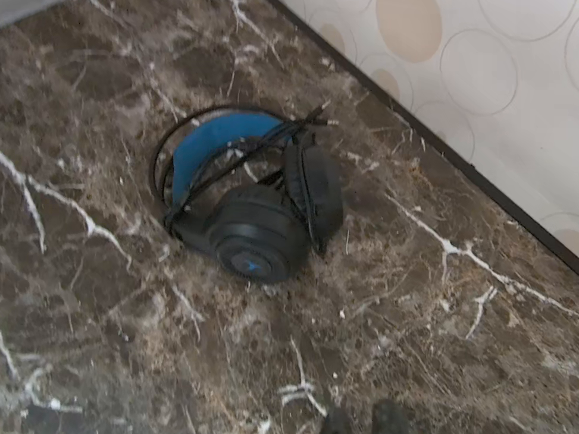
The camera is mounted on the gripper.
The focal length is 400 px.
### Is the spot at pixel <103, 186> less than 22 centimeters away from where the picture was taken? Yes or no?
No.

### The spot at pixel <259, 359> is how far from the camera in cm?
41.4

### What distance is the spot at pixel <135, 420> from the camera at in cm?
39.7

